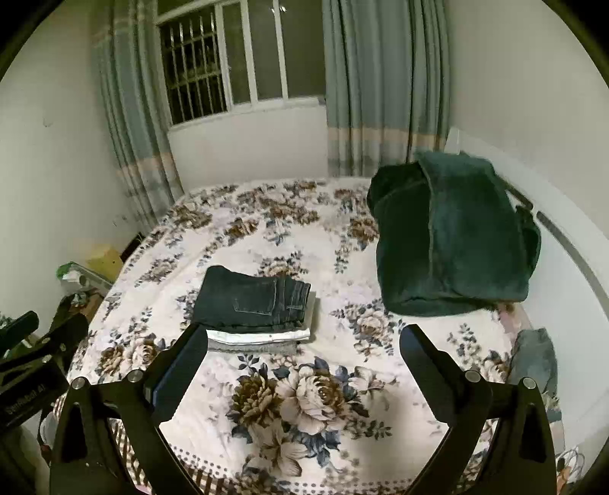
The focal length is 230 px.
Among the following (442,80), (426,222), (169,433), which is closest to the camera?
(169,433)

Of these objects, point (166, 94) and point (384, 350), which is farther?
point (166, 94)

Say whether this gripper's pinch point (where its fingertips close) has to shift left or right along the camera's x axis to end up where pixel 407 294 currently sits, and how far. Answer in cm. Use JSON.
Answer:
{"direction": "right", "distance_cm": 31.6}

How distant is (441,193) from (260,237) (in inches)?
30.38

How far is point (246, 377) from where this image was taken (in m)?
0.56

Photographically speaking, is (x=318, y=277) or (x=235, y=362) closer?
(x=235, y=362)

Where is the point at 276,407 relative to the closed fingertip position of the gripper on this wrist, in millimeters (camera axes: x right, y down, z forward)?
(-69, 346, 366)

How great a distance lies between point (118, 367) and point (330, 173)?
5.486 ft

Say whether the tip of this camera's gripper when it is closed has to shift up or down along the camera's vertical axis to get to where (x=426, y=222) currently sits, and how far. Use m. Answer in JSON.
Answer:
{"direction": "up", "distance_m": 0.149}

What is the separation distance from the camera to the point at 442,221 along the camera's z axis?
2.121 ft

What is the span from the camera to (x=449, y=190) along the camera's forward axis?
676mm

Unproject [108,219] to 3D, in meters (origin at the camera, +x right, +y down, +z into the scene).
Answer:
(-1.750, -0.333, 1.532)

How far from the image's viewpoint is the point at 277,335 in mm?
566

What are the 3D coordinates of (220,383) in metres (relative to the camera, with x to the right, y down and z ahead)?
(-0.226, 0.349, 0.544)

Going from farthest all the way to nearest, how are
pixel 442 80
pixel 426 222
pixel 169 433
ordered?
pixel 442 80, pixel 426 222, pixel 169 433

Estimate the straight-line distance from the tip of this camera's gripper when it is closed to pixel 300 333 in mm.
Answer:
480

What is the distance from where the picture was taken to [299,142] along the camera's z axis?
152.9 centimetres

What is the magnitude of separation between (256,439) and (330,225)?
89.1 cm

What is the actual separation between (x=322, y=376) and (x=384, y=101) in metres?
1.58

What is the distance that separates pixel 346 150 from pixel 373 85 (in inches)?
20.29

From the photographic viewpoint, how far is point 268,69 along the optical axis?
1.28 m

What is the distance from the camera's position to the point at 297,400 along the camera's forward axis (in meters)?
0.51

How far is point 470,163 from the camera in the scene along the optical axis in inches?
28.03

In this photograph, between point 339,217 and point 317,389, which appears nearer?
point 317,389

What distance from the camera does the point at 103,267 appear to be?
1.26 meters

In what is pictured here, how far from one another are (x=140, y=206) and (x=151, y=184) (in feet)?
0.94

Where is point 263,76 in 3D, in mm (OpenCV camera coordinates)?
(-292, -1319, 1323)
